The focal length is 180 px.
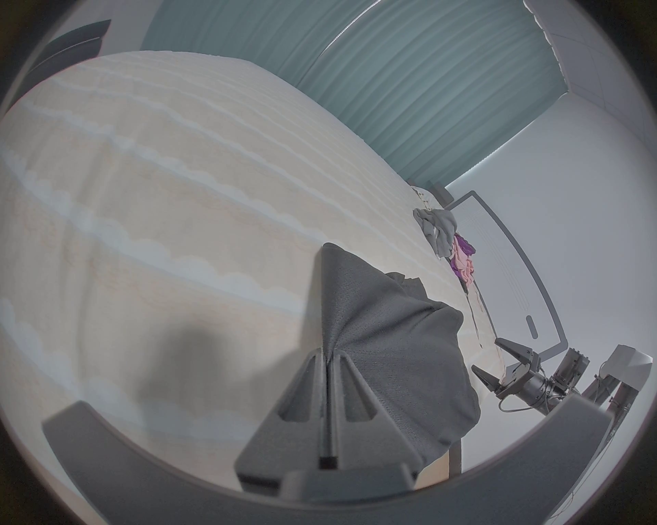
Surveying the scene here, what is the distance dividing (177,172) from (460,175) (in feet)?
7.332

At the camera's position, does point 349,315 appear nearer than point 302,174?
Yes

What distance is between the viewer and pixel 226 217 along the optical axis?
118 millimetres

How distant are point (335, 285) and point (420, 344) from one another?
129mm

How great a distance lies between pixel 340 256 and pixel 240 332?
0.096m

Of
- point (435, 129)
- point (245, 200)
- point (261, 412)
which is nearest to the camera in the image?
point (261, 412)

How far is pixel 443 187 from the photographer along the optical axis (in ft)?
5.147

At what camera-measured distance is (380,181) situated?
0.541 metres

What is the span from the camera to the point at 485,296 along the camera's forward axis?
0.976 meters

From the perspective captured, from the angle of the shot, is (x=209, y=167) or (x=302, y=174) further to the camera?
(x=302, y=174)

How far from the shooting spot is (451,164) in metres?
1.428

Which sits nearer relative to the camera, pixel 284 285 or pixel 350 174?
pixel 284 285

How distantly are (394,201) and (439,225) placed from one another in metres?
0.225

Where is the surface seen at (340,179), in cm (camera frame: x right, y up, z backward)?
(2.2, 15.1, -30.2)

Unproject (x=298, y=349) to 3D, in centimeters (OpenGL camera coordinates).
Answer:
(-1.9, -5.5, -10.6)

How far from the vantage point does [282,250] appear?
0.139 meters

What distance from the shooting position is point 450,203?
4.798 ft

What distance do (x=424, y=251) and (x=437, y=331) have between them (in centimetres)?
29.0

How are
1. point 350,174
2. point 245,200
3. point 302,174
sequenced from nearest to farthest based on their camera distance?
point 245,200 → point 302,174 → point 350,174

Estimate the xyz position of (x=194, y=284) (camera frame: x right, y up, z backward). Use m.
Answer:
(-0.074, -0.012, -0.084)

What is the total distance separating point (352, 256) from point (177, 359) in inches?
5.70

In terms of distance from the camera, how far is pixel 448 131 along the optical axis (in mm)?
1169

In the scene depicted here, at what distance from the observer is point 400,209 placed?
1.682 ft
